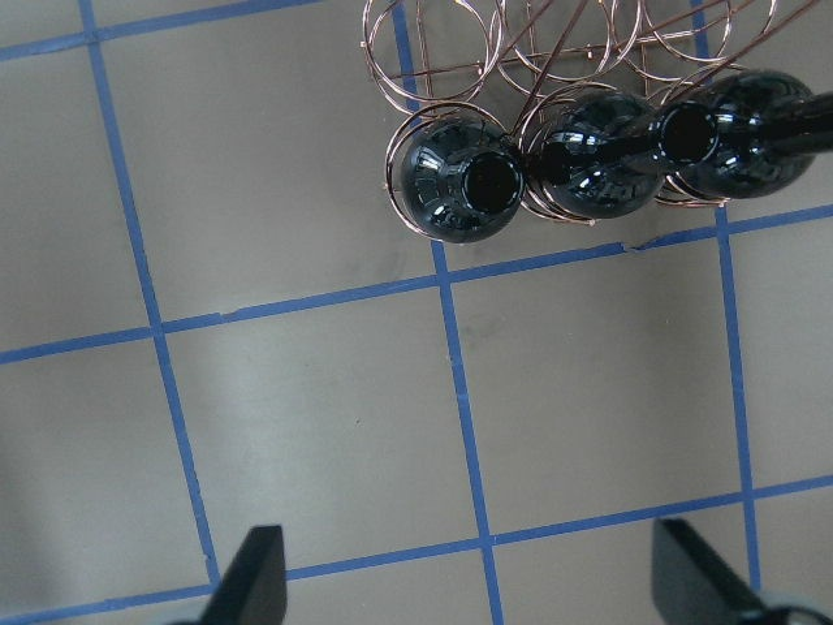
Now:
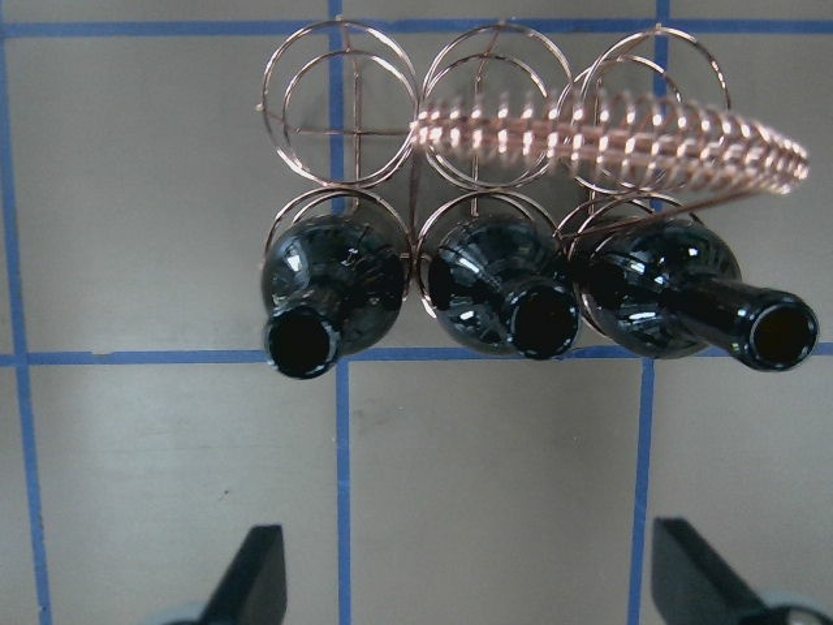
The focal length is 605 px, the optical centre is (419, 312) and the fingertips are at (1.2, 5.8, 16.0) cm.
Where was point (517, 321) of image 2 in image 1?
[667, 134]
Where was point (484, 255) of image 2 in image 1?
[593, 125]
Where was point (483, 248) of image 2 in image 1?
[588, 122]
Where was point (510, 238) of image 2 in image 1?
[611, 108]
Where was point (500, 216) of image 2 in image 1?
[593, 94]
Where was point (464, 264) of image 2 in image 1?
[575, 140]
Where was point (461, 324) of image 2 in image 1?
[580, 192]
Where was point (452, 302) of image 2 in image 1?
[571, 175]
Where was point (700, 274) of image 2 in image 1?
[787, 103]
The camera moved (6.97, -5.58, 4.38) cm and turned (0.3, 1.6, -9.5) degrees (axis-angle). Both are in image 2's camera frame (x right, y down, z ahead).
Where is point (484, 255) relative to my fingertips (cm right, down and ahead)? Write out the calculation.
Same point in image 1: (593, 125)
Lens distortion: small
Without the rotation = (593, 125) rotated by (-0.3, -1.6, 9.5) degrees = (603, 160)
Disparity in x = 603 − 484 = 119 px
Pixels from centre = 603 − 419 = 184 px
Depth = (focal length × move right − pixels from centre × move ahead) / disparity = (605 × 6.97 − 184 × 4.38) / 119 = (4216.85 − 805.92) / 119 = 3410.93 / 119 = 28.7 cm
Right of the camera = (x − centre x) × depth / focal length = (484 − 419) × 28.7 / 605 = 3.1 cm
Down from the camera = (y − centre y) × depth / focal length = (255 − 312) × 28.7 / 605 = -2.7 cm
From the fingertips = (right, down, depth) − fingertips = (3.1, -2.7, 28.7) − (1.2, 5.8, 16.0) = (1.9, -8.5, 12.7) cm
If I closed now, would that point be between the fingertips? no
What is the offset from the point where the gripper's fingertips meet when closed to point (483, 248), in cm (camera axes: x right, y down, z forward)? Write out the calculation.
Same point in image 1: (588, 122)
Lens distortion: small
Without the rotation = (588, 122) rotated by (-0.3, -1.6, 9.5) degrees = (598, 156)
Disparity in x = 598 − 483 = 115 px
Pixels from centre = 598 − 419 = 179 px
Depth = (focal length × move right − pixels from centre × move ahead) / disparity = (605 × 6.97 − 179 × 4.38) / 115 = (4216.85 − 784.02) / 115 = 3432.83 / 115 = 29.9 cm
Right of the camera = (x − centre x) × depth / focal length = (483 − 419) × 29.9 / 605 = 3.2 cm
Down from the camera = (y − centre y) × depth / focal length = (248 − 312) × 29.9 / 605 = -3.2 cm
From the fingertips = (right, down, depth) − fingertips = (3.2, -3.2, 29.9) − (1.2, 5.8, 16.0) = (2.0, -9.0, 13.9) cm
If I closed now, would that point be between the fingertips? no
